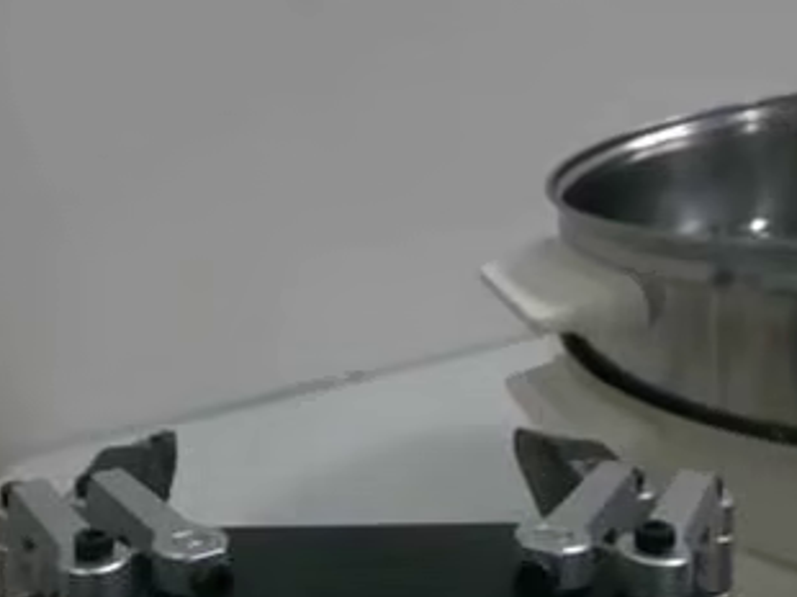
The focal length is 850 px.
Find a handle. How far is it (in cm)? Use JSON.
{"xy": [556, 286], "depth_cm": 34.4}
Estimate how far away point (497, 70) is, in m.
0.724
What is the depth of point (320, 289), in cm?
75.4
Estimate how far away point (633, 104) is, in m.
0.745
